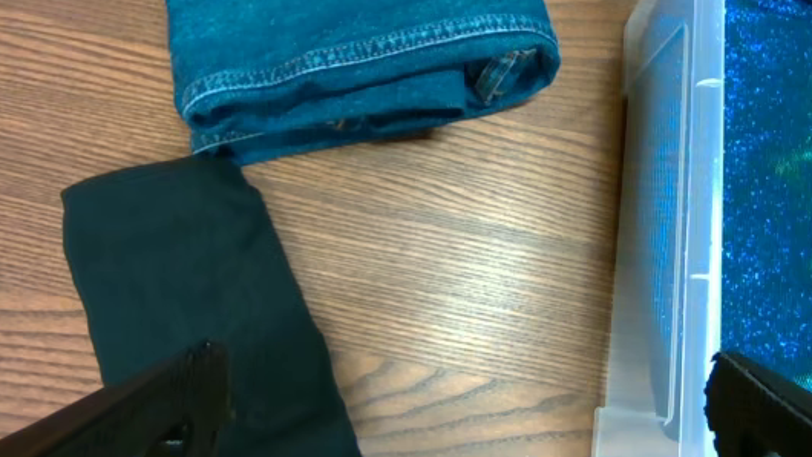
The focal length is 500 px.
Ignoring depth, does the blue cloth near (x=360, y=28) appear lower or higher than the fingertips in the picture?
In the picture, the blue cloth near (x=360, y=28) appears higher than the fingertips.
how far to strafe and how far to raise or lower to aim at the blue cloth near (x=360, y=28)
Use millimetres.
Adjust 55 millimeters left and 35 millimeters up.
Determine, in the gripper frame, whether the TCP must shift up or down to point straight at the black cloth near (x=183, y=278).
Shift down.
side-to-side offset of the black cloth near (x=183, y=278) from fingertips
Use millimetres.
For the black cloth near (x=183, y=278): 144 millimeters left.
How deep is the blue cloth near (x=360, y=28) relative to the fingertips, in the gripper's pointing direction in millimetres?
Something like 201 millimeters.
